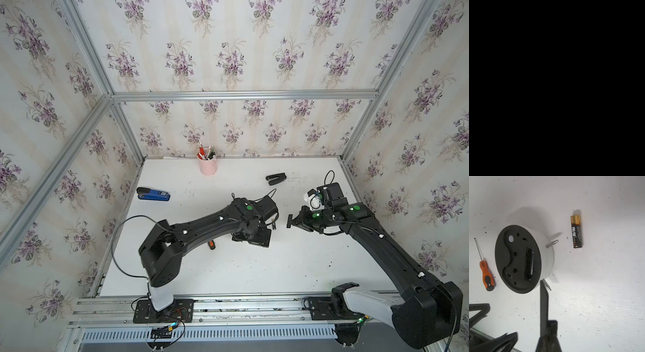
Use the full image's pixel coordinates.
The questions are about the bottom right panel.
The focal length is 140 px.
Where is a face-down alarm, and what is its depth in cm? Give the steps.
Pixel: (519, 258)
Endpoints: (518, 293), (530, 228)
Size in pixels = √((530 - 518)² + (293 - 228)²) = 66 px
True size ≈ 10.7 cm
Depth = focal length · true size / size in pixels = 140 · 10.7 / 66 = 22.7 cm
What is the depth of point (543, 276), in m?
0.242
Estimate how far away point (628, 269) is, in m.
0.198
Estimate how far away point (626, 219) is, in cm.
18.9
